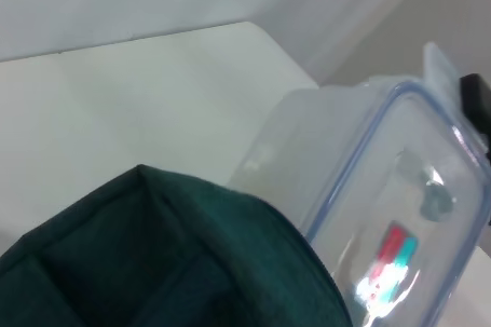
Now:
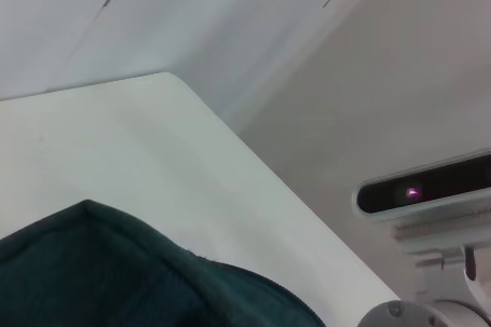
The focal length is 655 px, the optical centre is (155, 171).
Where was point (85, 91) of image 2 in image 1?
[168, 39]
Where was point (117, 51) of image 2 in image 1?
out of view
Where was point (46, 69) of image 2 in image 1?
[133, 16]
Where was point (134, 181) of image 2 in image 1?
[215, 128]
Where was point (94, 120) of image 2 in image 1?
[177, 67]
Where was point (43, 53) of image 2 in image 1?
out of view
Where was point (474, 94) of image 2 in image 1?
out of view
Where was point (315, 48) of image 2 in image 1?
out of view
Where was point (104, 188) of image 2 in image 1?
[187, 133]
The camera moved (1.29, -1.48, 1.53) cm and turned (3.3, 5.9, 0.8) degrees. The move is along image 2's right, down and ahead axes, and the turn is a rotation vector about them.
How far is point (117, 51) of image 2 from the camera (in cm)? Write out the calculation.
Same point in image 1: out of view, so can't triangulate
Estimated depth ≈ 66.7 cm
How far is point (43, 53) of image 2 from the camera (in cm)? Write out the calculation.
Same point in image 1: out of view, so can't triangulate
Estimated depth ≈ 55.5 cm
